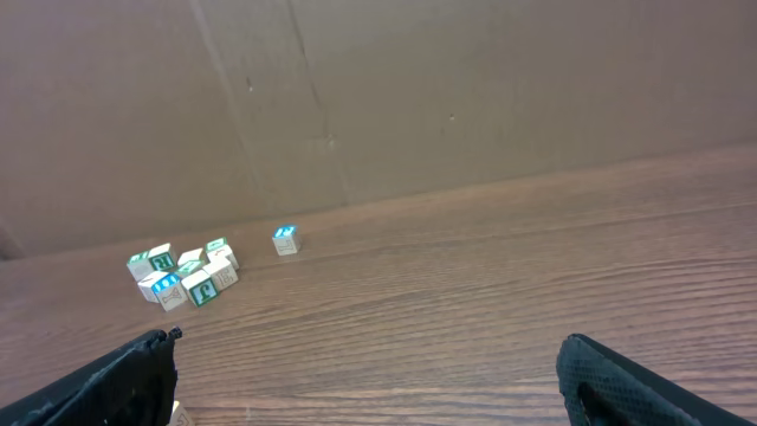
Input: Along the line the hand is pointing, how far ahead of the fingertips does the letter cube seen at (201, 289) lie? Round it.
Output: around 32 cm
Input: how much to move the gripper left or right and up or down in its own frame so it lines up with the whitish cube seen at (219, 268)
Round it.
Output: left: 20 cm; down: 20 cm
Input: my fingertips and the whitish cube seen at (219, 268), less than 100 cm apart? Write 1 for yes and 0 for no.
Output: 1
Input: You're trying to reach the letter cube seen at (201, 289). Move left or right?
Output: left
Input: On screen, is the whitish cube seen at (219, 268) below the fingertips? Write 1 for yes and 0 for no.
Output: 0
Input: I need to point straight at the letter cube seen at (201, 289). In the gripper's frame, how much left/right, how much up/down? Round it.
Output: left: 22 cm; down: 22 cm
